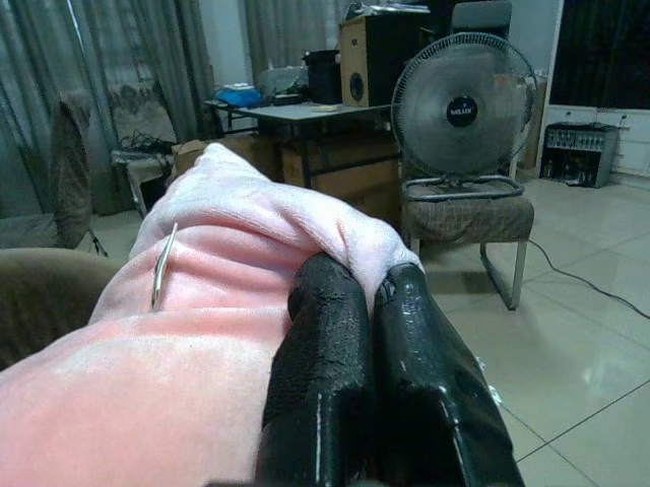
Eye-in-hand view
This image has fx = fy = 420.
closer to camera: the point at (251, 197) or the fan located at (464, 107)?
point at (251, 197)
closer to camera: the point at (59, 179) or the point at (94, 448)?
point at (94, 448)
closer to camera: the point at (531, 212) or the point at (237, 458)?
point at (237, 458)
